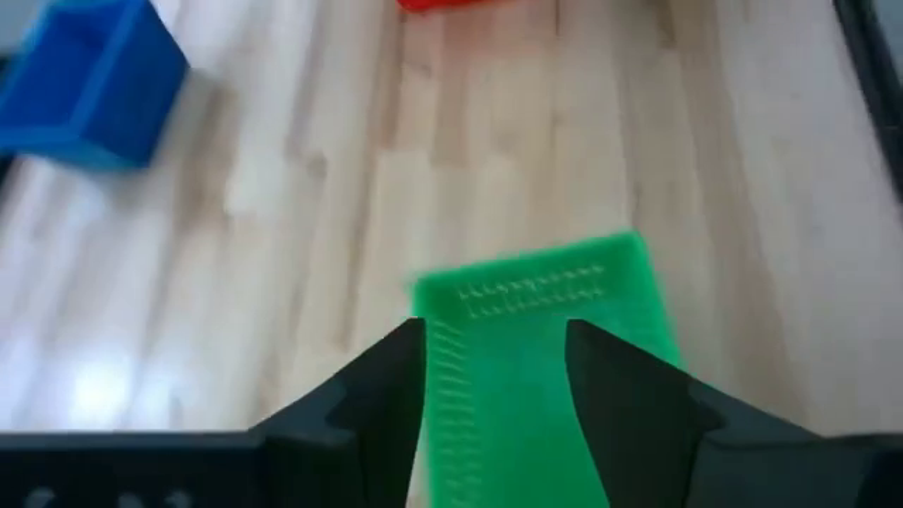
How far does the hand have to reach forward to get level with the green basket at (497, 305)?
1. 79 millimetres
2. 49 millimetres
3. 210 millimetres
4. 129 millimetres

4

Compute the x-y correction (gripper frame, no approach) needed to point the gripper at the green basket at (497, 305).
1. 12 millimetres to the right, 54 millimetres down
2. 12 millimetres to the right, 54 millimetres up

1

